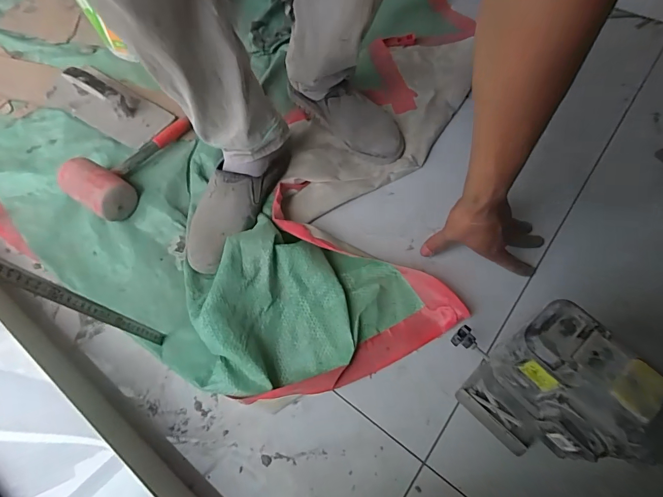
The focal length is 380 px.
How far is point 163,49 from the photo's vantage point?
389 mm

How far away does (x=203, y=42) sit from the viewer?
43.2cm

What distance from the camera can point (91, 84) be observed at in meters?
0.719

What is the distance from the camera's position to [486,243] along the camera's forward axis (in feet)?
1.658

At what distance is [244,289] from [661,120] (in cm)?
79.0

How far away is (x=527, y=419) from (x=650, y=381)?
0.136 m

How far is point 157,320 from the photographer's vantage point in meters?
0.567

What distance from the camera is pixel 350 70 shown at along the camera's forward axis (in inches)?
25.86

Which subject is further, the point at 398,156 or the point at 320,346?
the point at 398,156

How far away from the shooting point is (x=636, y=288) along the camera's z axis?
898 millimetres

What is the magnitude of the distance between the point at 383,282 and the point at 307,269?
4.64 inches

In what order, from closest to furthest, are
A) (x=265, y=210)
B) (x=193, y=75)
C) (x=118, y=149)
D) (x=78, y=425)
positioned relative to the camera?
1. (x=193, y=75)
2. (x=78, y=425)
3. (x=265, y=210)
4. (x=118, y=149)

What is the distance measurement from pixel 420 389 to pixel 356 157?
1.343ft

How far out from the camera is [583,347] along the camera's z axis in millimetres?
296

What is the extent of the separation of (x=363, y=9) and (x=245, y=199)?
0.998 ft

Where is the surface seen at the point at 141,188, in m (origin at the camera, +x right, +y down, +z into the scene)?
(-0.331, -0.105, 0.665)

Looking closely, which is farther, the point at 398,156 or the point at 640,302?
the point at 640,302

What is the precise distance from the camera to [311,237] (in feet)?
1.829

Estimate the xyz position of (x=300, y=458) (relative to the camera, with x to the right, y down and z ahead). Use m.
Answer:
(-0.039, 0.267, 0.484)

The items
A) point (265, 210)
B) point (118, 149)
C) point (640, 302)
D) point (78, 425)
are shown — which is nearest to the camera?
point (78, 425)

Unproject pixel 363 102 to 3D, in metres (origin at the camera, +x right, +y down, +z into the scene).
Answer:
(0.057, -0.265, 0.689)

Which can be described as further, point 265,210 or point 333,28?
point 265,210

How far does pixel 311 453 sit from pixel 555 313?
0.342 metres
